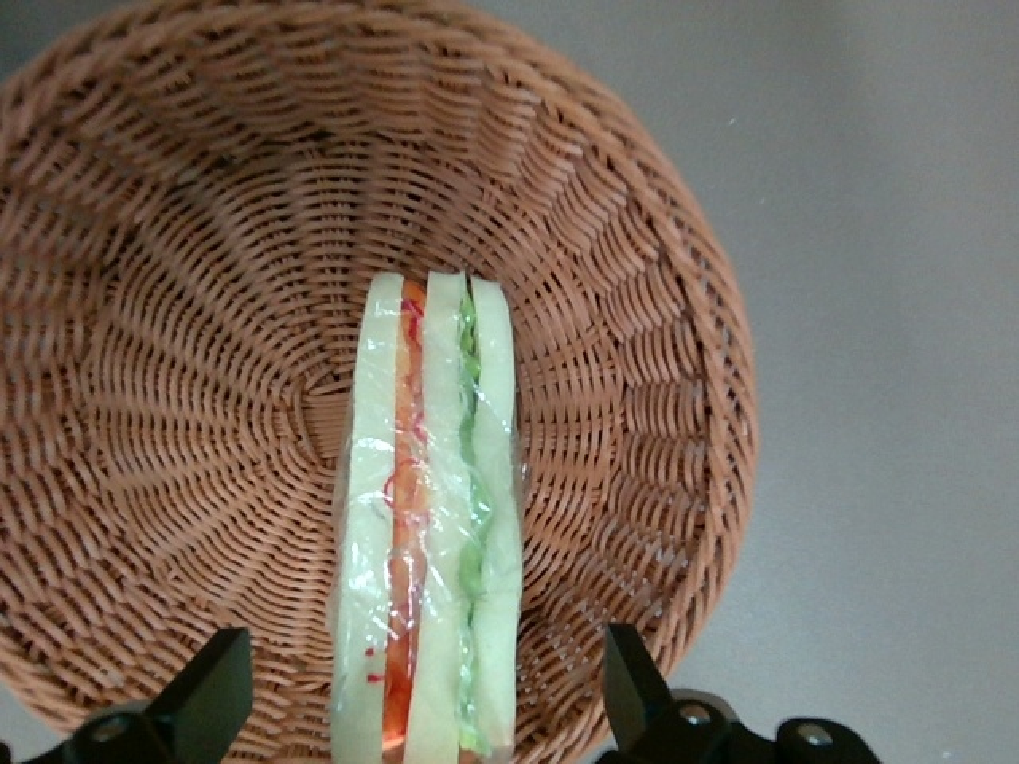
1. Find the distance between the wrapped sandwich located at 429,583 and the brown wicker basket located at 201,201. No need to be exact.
17cm
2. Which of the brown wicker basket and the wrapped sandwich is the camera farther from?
The brown wicker basket
